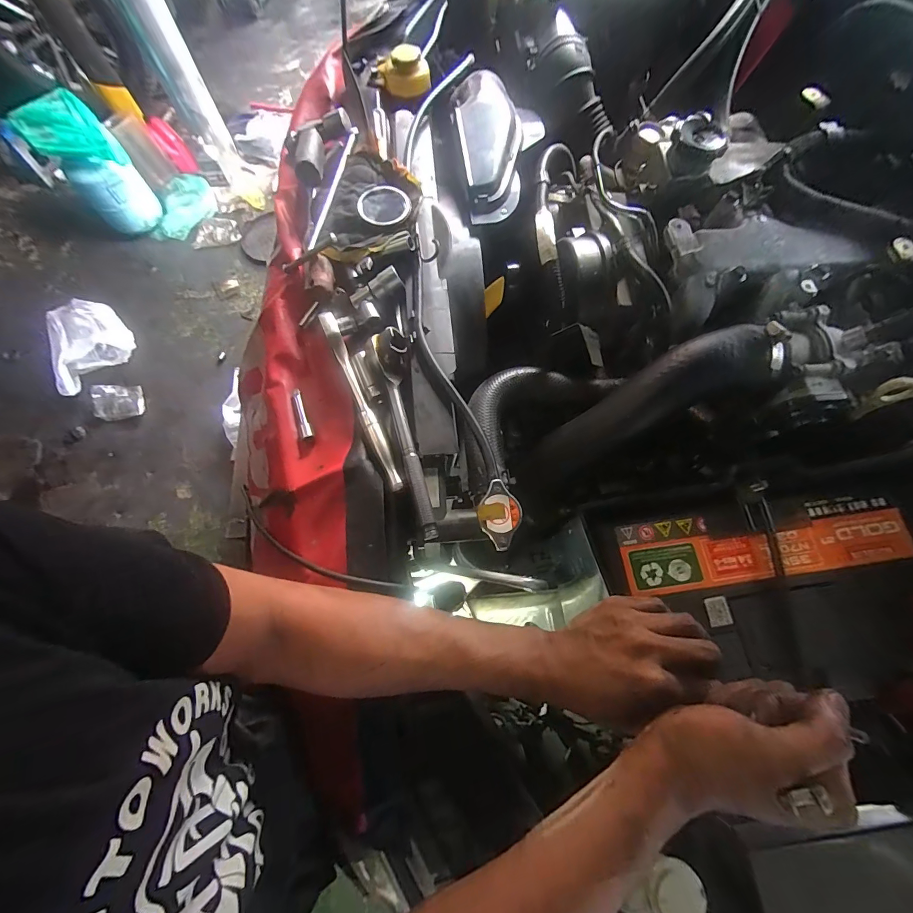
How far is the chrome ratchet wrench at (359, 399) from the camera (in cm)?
45.4
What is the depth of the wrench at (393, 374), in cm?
43.2
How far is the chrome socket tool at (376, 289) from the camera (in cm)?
49.3
